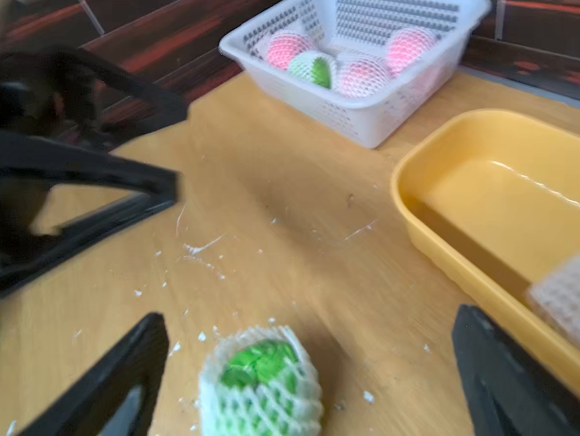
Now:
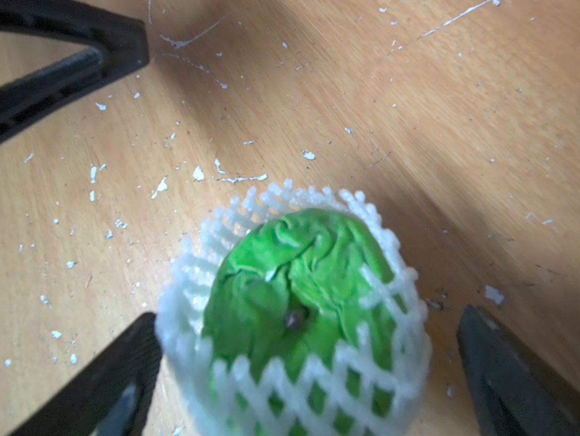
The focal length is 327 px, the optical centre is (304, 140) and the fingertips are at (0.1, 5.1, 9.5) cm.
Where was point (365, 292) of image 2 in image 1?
[286, 367]
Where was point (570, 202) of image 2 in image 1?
[404, 337]
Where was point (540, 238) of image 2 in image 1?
[391, 359]
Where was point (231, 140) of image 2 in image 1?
[224, 312]
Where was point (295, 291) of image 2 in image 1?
[256, 374]
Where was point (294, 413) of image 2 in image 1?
[254, 409]
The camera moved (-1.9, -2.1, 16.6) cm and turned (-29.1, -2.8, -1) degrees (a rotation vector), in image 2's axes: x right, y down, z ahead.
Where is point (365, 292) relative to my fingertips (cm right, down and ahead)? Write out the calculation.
In image 1: (286, 367)
Lens distortion: small, but non-square pixels can throw off triangulation
Depth by eye ≈ 8.8 cm
Right of the camera ≈ 1.6 cm
Down from the camera ≈ 3.8 cm
Offset = (right, down, depth) - fingertips = (1.6, 3.8, 8.8) - (0.1, 5.1, 9.5) = (1.5, -1.3, -0.7) cm
Between the fingers? maybe
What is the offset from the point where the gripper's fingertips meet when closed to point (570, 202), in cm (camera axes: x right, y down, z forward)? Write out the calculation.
In image 1: (404, 337)
Lens distortion: small
Without the rotation = (404, 337) rotated by (29.1, 2.8, 1) degrees = (404, 154)
Disparity in x = 404 - 570 = -166 px
Pixels from centre = 404 - 304 = 100 px
Depth = (focal length * move right - pixels from centre * move ahead) / disparity = (327 * (-1.9) - 100 * 16.6) / (-166) = (-621.3 - 1660) / (-166) = -2281.3 / (-166) = 13.7 cm
Right of the camera ≈ 11.1 cm
Down from the camera ≈ 2.4 cm
Offset = (right, down, depth) - fingertips = (11.1, 2.4, 13.7) - (0.1, 5.1, 9.5) = (11.0, -2.7, 4.2) cm
Between the fingers? no
